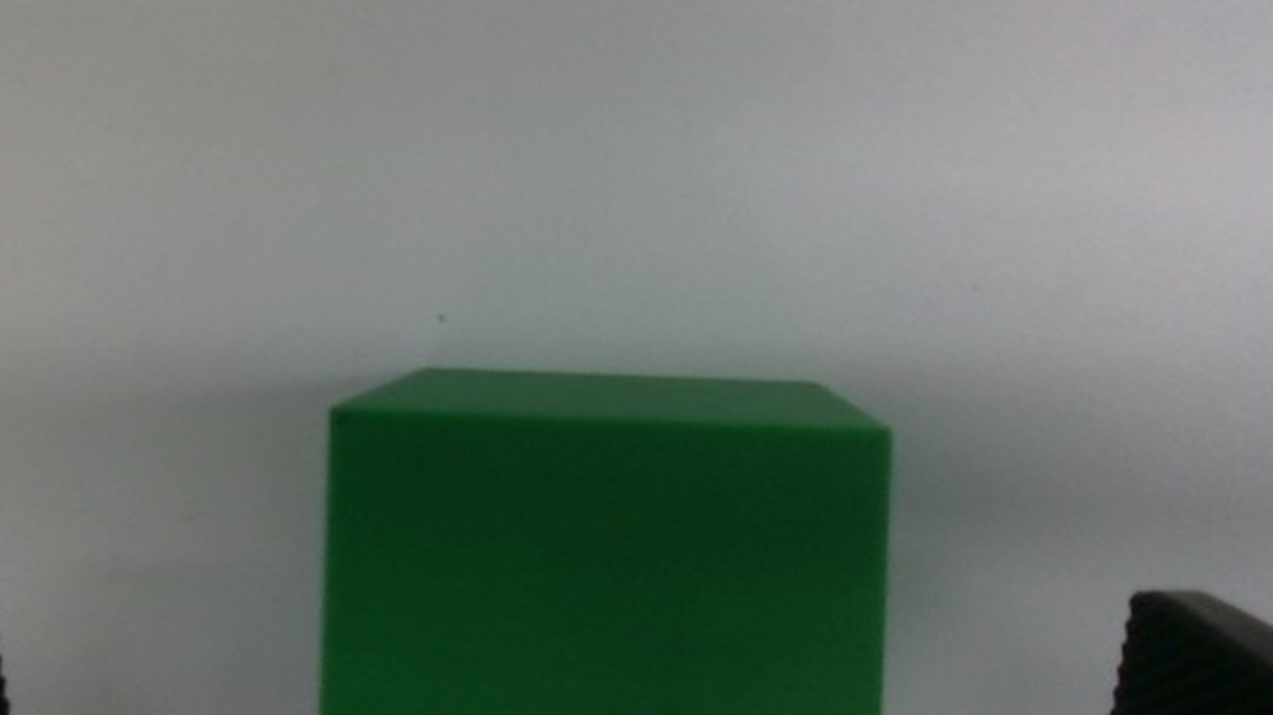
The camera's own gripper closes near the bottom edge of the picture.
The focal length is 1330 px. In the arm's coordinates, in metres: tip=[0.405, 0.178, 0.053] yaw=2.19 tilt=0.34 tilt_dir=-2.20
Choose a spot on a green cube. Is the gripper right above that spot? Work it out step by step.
Green cube: at (609, 574)
Going straight down, the gripper lands at: (591, 681)
Offset right in the image: about 0.002 m
Offset up in the image: about 0.010 m
Image right, in the arm's axes = (cos(yaw), sin(yaw)) = (cos(2.19), sin(2.19)) = (-0.580, 0.814)
Image up, in the arm's axes = (-sin(yaw), cos(yaw)) = (-0.814, -0.580)
Move = offset right * image right + offset up * image up = 0.002 * (-0.580, 0.814) + 0.010 * (-0.814, -0.580) = (-0.009, -0.004) m
Goal = tip + move = (0.405, 0.178) + (-0.009, -0.004) = (0.396, 0.174) m
Length of the move = sqrt((-0.009)^2 + (-0.004)^2) = 0.010 m
Lined up (within 0.02 m)? 0.010 < 0.02, so yes
